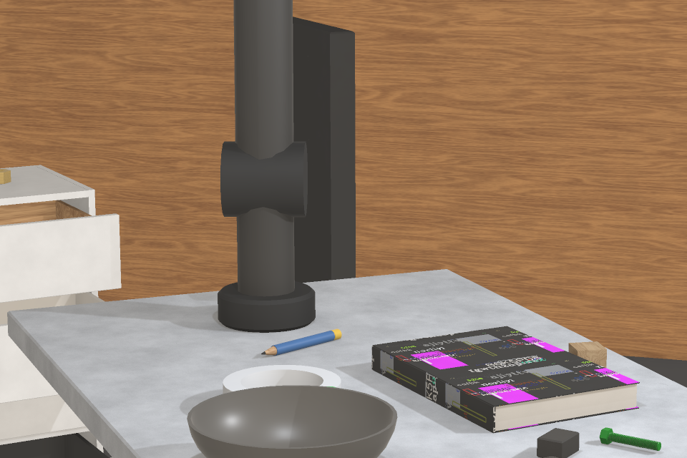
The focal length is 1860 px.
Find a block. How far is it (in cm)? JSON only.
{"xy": [557, 444], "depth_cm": 155.2}
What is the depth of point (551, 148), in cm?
468.4
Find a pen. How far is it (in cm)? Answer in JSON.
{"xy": [303, 343], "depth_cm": 189.8}
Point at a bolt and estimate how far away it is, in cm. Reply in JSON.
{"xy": [628, 440], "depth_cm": 158.6}
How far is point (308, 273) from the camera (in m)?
4.649
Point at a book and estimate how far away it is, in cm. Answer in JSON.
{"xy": [504, 378], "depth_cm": 170.6}
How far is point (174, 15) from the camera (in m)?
4.915
